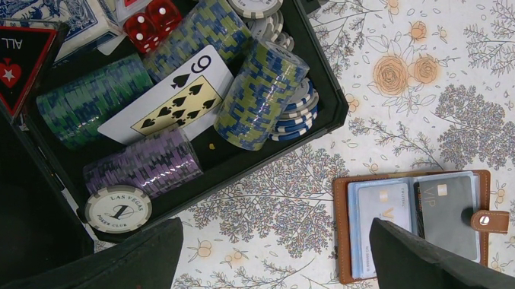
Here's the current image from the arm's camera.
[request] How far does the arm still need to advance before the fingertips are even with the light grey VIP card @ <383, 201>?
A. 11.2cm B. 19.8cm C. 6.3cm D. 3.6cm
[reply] A
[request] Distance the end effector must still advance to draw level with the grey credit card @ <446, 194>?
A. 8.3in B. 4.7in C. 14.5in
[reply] B
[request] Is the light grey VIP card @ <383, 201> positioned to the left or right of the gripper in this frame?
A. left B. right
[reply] B
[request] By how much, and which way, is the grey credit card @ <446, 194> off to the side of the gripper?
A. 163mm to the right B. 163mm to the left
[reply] A
